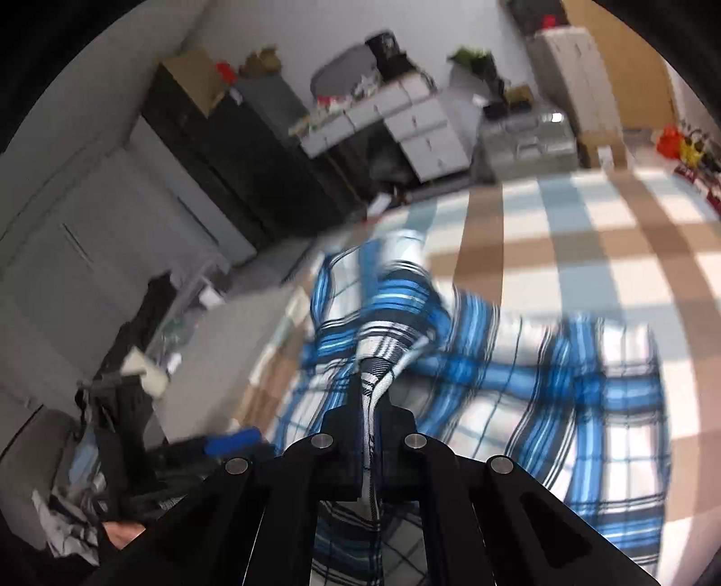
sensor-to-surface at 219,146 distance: 1.68 meters
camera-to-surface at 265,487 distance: 0.06 meters
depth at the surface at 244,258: 2.73 meters
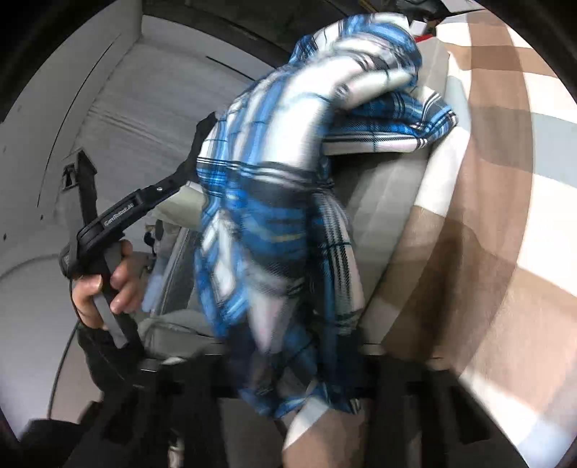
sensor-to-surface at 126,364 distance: 0.15 meters
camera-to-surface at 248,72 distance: 1.82 meters
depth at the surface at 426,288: 0.09 meters
